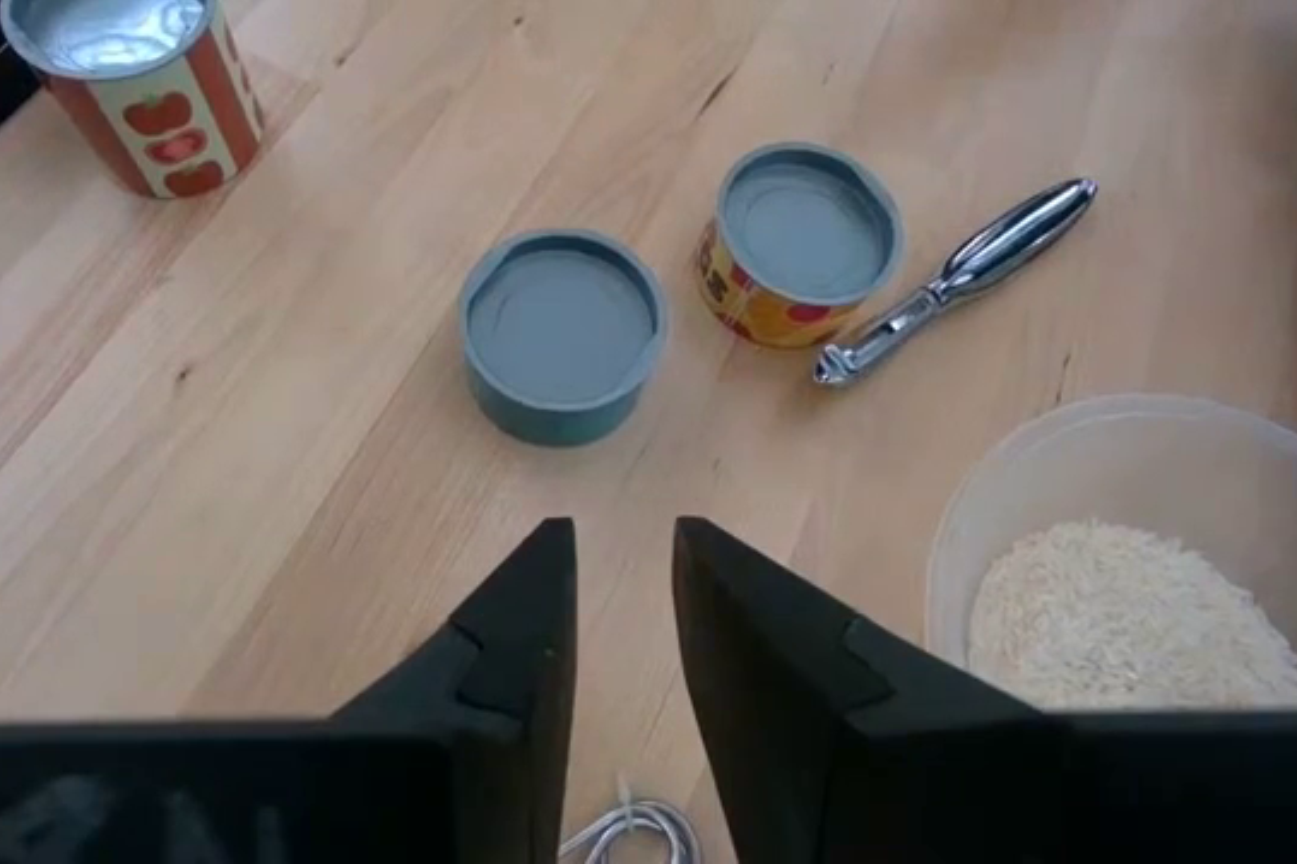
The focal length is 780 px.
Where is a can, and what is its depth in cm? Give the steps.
Pixel: (797, 253)
Edge pixels: (762, 342), (839, 153)
Size in pixels = sqrt((839 - 762)^2 + (342 - 153)^2) = 204 px
Real size: about 7.0 cm
Depth = focal length * real size / size in pixels = 780 * 7.0 / 204 = 26.8 cm
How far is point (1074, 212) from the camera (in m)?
0.303
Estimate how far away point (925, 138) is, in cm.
31.9
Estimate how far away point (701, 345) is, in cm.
27.9
